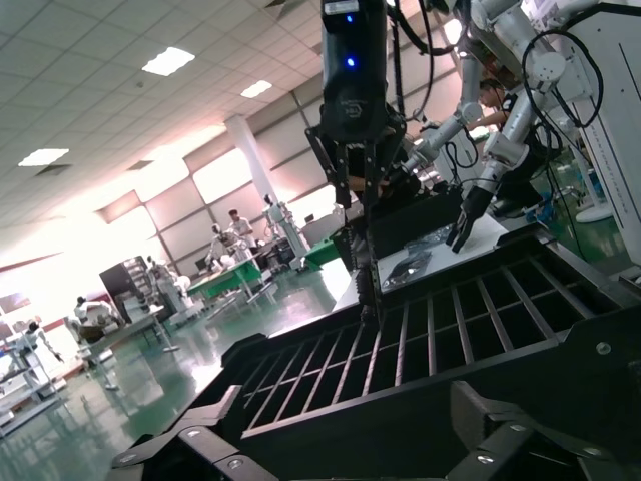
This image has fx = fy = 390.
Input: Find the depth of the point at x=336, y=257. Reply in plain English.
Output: The point at x=336, y=257 sits 3.02 metres from the camera.
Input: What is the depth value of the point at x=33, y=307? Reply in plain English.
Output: In this image, the depth of the point at x=33, y=307 is roughly 6.60 metres.
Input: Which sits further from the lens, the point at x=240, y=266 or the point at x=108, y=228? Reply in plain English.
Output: For the point at x=108, y=228 versus the point at x=240, y=266, the deeper object is the point at x=108, y=228.
